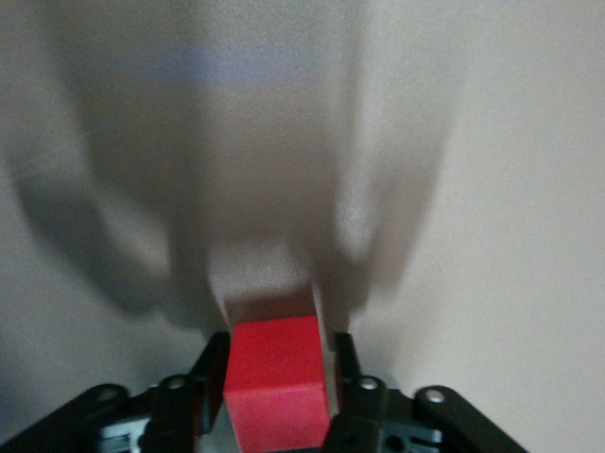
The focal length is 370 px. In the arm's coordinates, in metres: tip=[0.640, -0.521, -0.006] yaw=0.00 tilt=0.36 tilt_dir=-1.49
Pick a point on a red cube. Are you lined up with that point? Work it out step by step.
Red cube: pixel (276, 398)
Where the gripper would land: (282, 368)
Gap right in the picture ~ 0.000 m
Gap up in the picture ~ 0.023 m (measured in the arm's xy plane; from this camera angle, the point appears below the landing spot)
Picture right, in the arm's axes = (cos(yaw), sin(yaw)) = (cos(0.00), sin(0.00)) = (1.000, 0.000)
Picture up, in the arm's axes = (-sin(yaw), cos(yaw)) = (0.000, 1.000)
Move = gap right * picture right + gap up * picture up = 0.000 * (1.000, 0.000) + 0.023 * (0.000, 1.000) = (0.000, 0.023) m
Target = tip + move = (0.640, -0.521) + (0.000, 0.023) = (0.640, -0.498) m
Distance to move = sqrt(0.000**2 + 0.023**2) = 0.023 m
Lined up (within 0.02 m)? 0.023 >= 0.02, so no
